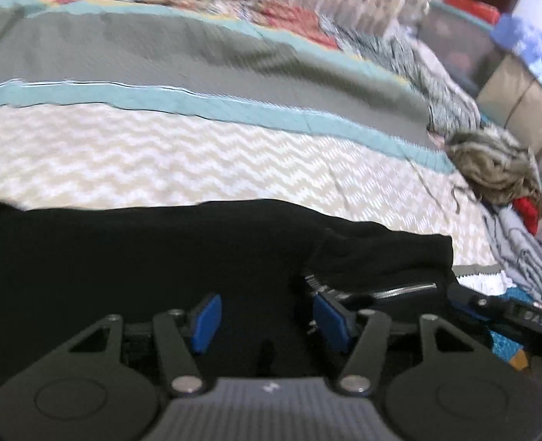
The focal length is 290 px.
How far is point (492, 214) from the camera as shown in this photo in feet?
1.671

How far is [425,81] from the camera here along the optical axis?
829 mm

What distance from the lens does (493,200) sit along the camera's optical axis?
1.687 feet

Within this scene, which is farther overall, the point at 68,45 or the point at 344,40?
the point at 344,40

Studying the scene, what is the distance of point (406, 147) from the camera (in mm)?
577

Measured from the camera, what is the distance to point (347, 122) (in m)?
0.542

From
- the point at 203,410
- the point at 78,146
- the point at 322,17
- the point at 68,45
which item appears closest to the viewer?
the point at 203,410

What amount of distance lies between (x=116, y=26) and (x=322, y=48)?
1.663ft

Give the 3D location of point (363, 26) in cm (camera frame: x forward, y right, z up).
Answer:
(115.3, 47.7, 101.1)

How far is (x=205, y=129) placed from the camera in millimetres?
388

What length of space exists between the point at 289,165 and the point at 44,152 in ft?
1.083

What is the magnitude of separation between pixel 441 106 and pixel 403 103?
0.218m

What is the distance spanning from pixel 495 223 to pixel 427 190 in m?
0.205

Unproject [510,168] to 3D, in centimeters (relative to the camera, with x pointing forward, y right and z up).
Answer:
(47.4, 55.8, 12.8)

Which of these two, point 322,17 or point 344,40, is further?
point 322,17

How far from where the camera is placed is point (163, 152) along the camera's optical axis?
32.8cm

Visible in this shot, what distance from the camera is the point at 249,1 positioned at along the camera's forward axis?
75.9 centimetres

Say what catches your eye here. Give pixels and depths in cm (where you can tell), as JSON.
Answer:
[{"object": "silver zipper", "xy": [405, 289]}, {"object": "crumpled brown garment", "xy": [493, 165], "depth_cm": 50.5}, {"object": "cream zigzag quilt", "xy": [149, 153], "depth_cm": 31.7}]
